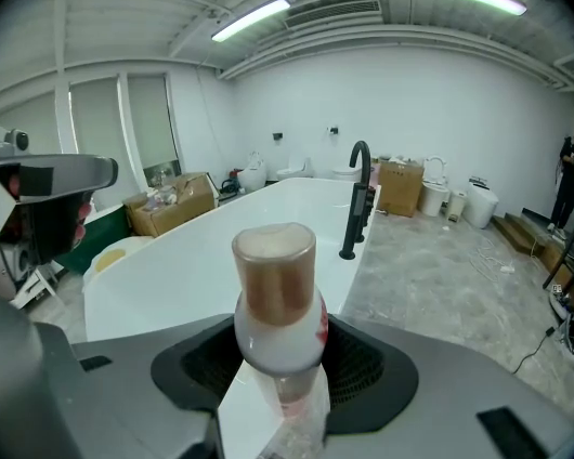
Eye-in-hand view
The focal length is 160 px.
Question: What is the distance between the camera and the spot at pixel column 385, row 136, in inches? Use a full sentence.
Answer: From where the picture was taken, the spot at pixel column 385, row 136 is about 88 inches away.

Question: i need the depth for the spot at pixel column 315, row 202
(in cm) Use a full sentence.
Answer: The z-distance from the camera to the spot at pixel column 315, row 202 is 130 centimeters.

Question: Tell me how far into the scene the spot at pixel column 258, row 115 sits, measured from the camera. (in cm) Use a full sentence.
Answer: The z-distance from the camera to the spot at pixel column 258, row 115 is 313 centimeters.

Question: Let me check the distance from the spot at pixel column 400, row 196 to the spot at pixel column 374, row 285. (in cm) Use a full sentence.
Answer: The spot at pixel column 400, row 196 and the spot at pixel column 374, row 285 sit about 142 centimeters from each other.

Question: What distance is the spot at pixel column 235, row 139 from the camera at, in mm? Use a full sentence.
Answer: The distance from the camera to the spot at pixel column 235, row 139 is 3513 millimeters.

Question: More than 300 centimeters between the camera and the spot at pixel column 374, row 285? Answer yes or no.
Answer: no

